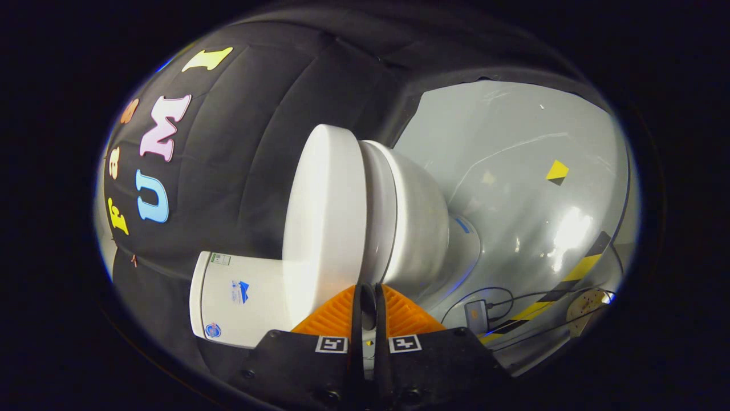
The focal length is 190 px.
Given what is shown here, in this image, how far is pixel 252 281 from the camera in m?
0.36

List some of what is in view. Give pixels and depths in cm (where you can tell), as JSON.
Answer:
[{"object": "yellow marker", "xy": [557, 171]}, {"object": "bowl", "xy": [416, 229]}, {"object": "glossy grey floor", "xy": [513, 171], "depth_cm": 32.1}, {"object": "tank", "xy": [239, 297], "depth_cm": 30.9}, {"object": "small adapter", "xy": [476, 313], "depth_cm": 29.0}, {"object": "yellow-and-black tape strip", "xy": [570, 282]}]

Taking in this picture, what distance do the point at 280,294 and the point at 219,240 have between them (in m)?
0.69

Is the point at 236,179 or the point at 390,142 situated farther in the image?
the point at 390,142

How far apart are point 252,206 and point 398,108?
0.82m

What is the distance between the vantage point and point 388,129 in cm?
74.8

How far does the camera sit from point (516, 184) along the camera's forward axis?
0.31m

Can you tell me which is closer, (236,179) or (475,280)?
(475,280)

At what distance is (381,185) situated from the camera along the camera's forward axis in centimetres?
14.4

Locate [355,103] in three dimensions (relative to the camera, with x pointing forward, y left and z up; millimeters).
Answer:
(621, 60, 502)

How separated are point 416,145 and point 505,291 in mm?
590

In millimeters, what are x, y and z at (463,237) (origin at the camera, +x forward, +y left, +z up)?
(329, -180, -54)

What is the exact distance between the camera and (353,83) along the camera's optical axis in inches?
22.04

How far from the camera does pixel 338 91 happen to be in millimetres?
564

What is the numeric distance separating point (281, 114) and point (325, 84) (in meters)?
0.21

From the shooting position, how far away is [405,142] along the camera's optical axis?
0.68m

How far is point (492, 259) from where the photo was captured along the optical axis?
0.33 metres
